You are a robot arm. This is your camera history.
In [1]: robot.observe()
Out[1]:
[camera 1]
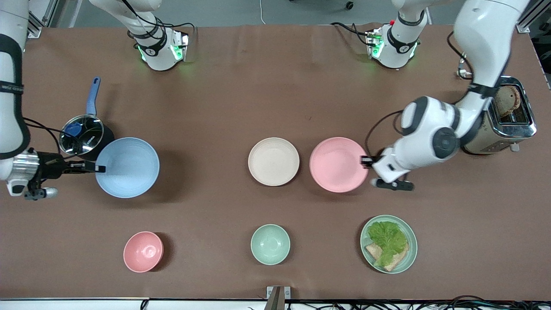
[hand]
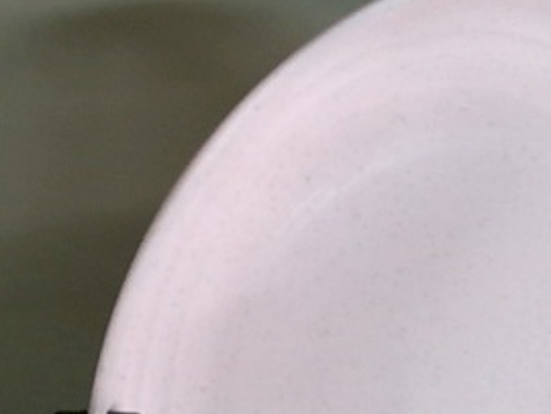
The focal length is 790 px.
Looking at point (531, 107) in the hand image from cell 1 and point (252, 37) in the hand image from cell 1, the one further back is point (252, 37) in the hand image from cell 1.
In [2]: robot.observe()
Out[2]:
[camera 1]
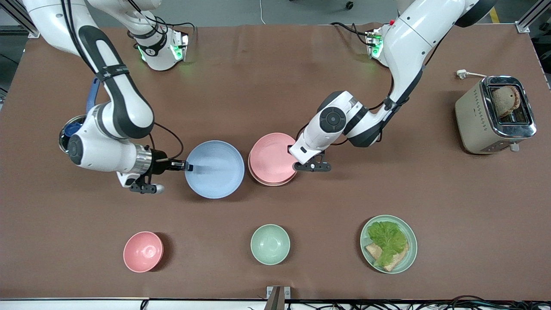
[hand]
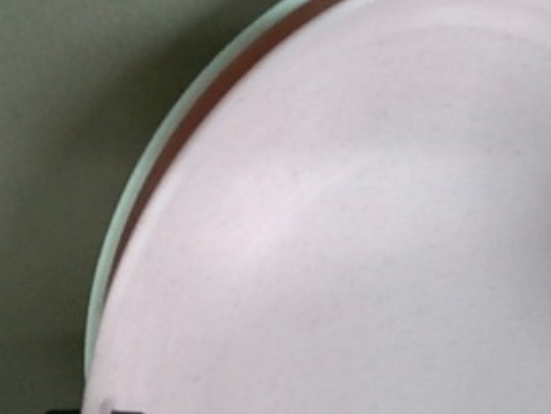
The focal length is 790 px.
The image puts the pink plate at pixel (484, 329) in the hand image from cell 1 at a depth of 21.4 centimeters.
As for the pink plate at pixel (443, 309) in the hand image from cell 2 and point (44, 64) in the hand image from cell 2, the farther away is the pink plate at pixel (443, 309) in the hand image from cell 2.
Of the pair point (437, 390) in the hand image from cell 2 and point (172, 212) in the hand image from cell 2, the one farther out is point (437, 390) in the hand image from cell 2.
